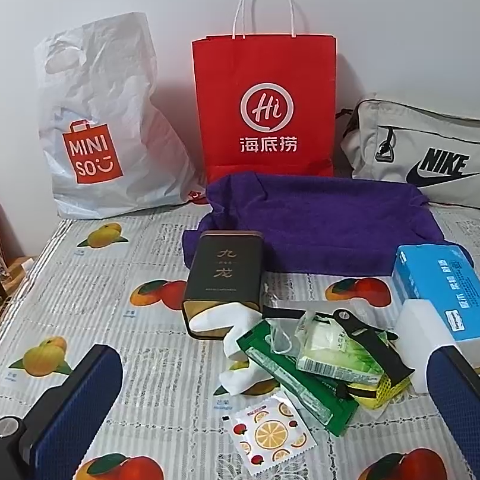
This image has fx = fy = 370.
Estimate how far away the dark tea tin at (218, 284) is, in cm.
39.0
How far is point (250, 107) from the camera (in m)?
0.564
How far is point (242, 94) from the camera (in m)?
0.551
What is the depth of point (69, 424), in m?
0.071
